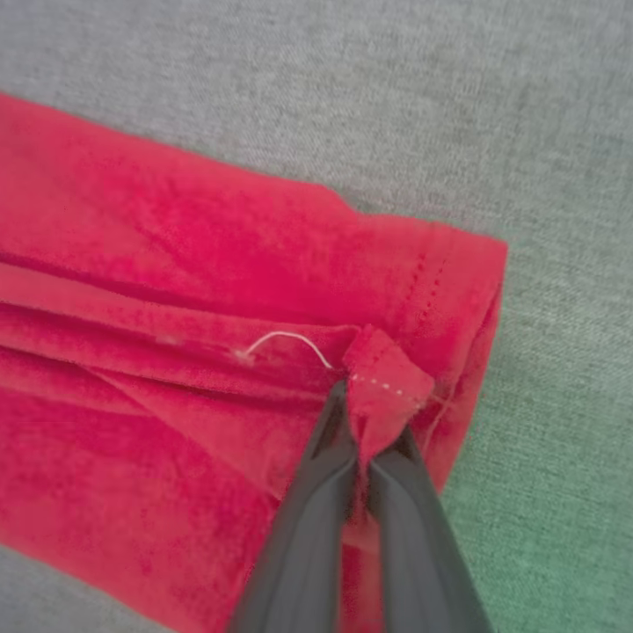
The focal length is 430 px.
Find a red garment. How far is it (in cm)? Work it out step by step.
Location: (50, 269)
Opposite edges: (38, 558), (158, 145)
Apparent span = √((158 − 38)² + (558 − 145)²) = 430 px
Real span ≈ 11.4 cm
Depth = focal length × real span / apparent span = 430 × 11.4 / 430 = 11.4 cm
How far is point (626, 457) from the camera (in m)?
0.103
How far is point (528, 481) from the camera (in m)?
0.104
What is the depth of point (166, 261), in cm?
10.7
